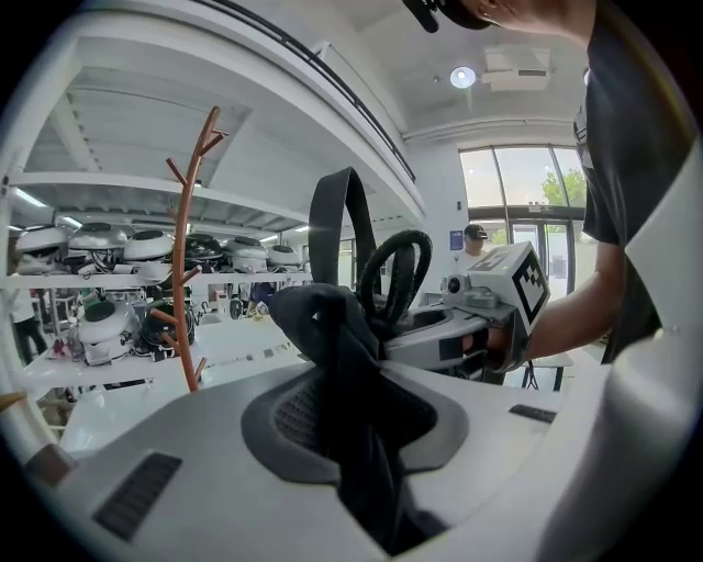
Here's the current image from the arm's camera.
**Question:** camera to the surface at (437, 213) distance pls
**Answer:** 3.71 m

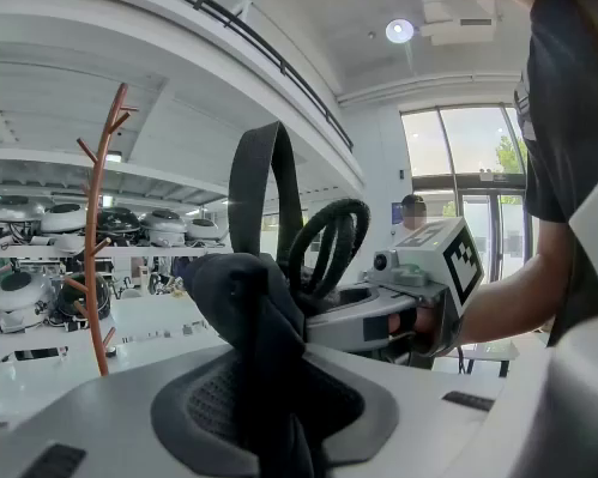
**Question:** camera to the surface at (381, 231) distance pls
**Answer:** 3.97 m

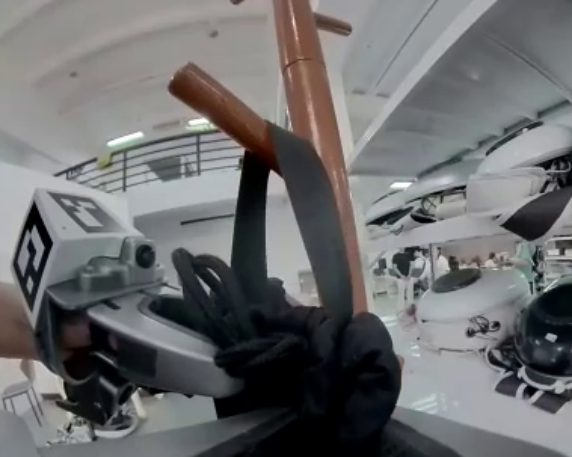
**Question:** camera to the surface at (153, 230) distance pls
**Answer:** 4.35 m

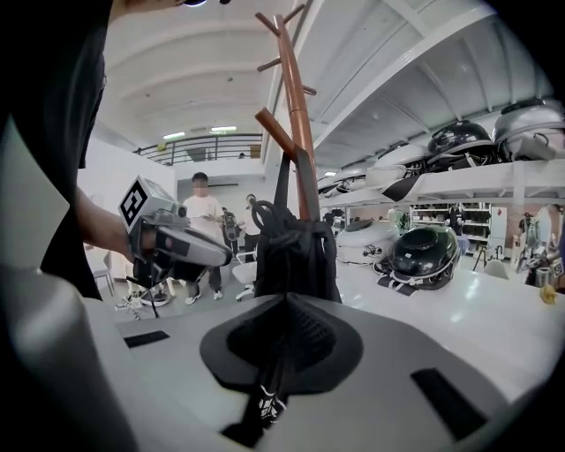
**Question:** camera to the surface at (175, 301) distance pls
**Answer:** 1.54 m

